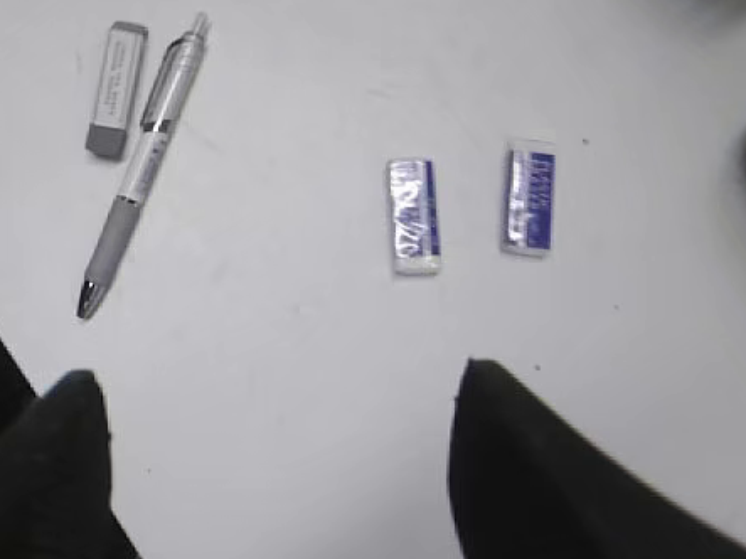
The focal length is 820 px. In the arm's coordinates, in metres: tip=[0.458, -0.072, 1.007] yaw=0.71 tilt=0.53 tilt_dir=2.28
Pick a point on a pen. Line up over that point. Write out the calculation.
Pen: pixel (182, 58)
Going straight down, the gripper lands at: (271, 376)
Gap right in the picture ~ -0.038 m
Gap up in the picture ~ 0.140 m
Picture right, in the arm's axes = (cos(yaw), sin(yaw)) = (cos(0.71), sin(0.71)) = (0.758, 0.652)
Picture up, in the arm's axes = (-sin(yaw), cos(yaw)) = (-0.652, 0.758)
Move = gap right * picture right + gap up * picture up = -0.038 * (0.758, 0.652) + 0.140 * (-0.652, 0.758) = (-0.120, 0.081) m
Goal = tip + move = (0.458, -0.072) + (-0.120, 0.081) = (0.338, 0.009) m
Length of the move = sqrt((-0.120)**2 + 0.081**2) = 0.145 m
Lined up before the move (within 0.02 m)? 0.145 >= 0.02, so no
